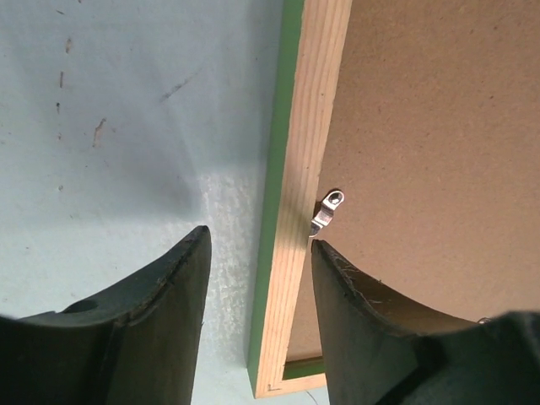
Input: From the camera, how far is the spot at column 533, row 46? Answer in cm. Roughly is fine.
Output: 15 cm
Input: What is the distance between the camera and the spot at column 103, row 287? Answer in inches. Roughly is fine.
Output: 6 in
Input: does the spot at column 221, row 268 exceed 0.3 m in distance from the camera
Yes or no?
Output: no
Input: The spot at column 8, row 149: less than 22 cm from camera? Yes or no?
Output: yes
